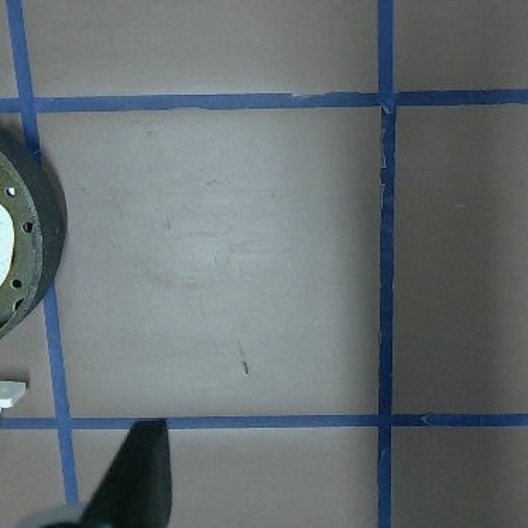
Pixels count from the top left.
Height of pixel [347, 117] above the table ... 0 millimetres
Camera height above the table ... 439 millimetres
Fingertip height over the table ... 296 millimetres
